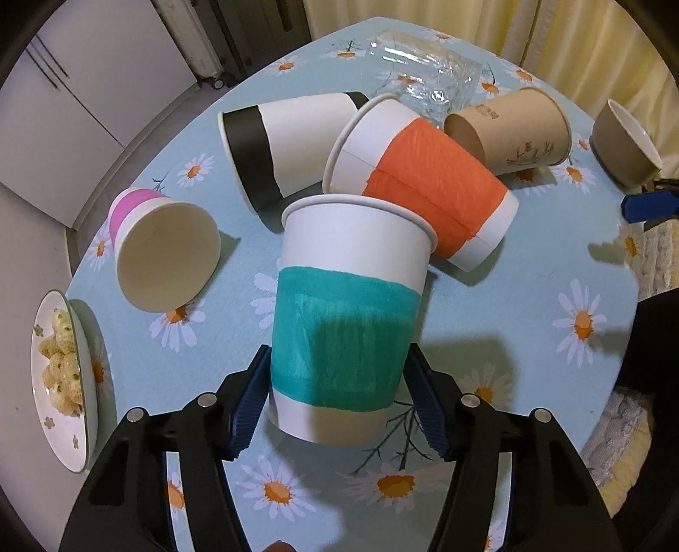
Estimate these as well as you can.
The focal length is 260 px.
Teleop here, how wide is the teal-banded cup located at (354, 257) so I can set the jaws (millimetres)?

Around 55 mm across.

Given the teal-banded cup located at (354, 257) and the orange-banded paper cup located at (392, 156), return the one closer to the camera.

The teal-banded cup is closer.

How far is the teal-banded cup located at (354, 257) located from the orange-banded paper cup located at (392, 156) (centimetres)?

About 5.9 cm.

